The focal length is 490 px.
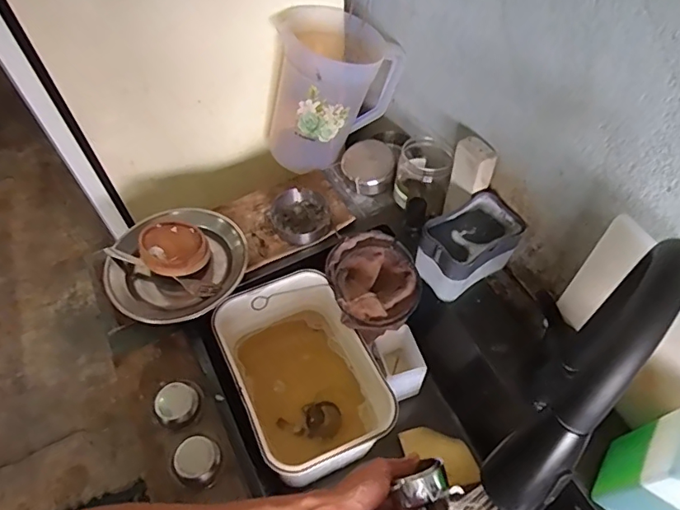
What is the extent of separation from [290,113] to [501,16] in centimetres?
43.1

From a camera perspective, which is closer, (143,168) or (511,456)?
(511,456)

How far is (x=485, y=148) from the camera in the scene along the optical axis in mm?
706

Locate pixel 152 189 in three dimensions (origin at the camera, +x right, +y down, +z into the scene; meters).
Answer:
(-0.376, -0.132, 0.982)

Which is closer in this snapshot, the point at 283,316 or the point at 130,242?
the point at 130,242

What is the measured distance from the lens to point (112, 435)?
5.299 ft

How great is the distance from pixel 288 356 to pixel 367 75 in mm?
494

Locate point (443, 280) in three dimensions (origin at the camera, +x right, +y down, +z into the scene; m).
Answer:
(0.153, 0.038, 0.731)

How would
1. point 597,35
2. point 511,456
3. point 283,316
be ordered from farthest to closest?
1. point 283,316
2. point 597,35
3. point 511,456

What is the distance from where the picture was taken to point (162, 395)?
0.65 meters

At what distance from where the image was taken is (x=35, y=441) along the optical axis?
1.66 m

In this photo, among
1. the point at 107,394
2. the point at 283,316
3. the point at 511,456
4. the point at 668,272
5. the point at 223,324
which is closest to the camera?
the point at 668,272

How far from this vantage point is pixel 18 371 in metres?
1.76

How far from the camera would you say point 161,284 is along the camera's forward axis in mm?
786

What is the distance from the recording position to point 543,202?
662 millimetres

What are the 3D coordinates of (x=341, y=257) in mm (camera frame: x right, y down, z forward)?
(3, 4, 795)

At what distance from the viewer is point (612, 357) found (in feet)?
1.03

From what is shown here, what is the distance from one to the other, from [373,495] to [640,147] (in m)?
0.45

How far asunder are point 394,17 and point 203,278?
0.53 metres

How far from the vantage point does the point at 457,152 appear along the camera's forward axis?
0.74m

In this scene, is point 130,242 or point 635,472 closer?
point 635,472

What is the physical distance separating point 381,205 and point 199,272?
34.1 centimetres

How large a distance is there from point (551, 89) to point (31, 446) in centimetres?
186.3
